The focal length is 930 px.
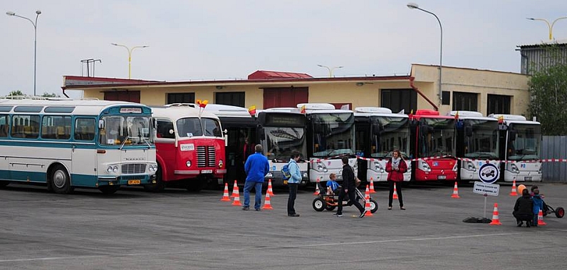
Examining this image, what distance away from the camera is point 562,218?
79.0 feet

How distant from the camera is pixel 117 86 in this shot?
56844 mm

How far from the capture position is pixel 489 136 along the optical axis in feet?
127

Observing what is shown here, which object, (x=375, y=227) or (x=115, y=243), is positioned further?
(x=375, y=227)

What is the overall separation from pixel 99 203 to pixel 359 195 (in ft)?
23.1

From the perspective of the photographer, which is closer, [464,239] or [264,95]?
[464,239]

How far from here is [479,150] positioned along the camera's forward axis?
38.4 m

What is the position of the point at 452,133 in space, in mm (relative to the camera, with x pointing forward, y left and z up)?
(38000, -6913, 58)

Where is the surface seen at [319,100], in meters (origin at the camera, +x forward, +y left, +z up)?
(50.25, -1.94, 1.89)

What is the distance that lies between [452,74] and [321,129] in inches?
675

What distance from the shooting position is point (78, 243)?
15555 mm

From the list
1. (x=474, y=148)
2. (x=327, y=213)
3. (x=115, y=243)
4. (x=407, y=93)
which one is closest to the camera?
(x=115, y=243)

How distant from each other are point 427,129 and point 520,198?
608 inches

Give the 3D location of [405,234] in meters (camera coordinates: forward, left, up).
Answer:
(19.06, -2.50, -2.03)

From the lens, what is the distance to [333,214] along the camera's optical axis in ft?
76.6

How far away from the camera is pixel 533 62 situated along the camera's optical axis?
59.7 meters

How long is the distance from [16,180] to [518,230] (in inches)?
631

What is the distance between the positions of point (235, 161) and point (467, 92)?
67.1 feet

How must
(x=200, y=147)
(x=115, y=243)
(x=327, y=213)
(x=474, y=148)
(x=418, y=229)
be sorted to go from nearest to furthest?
(x=115, y=243)
(x=418, y=229)
(x=327, y=213)
(x=200, y=147)
(x=474, y=148)

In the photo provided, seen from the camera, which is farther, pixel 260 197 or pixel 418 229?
pixel 260 197

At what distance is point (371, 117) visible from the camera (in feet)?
116

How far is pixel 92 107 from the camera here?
2759 centimetres

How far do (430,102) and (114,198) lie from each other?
22766 millimetres
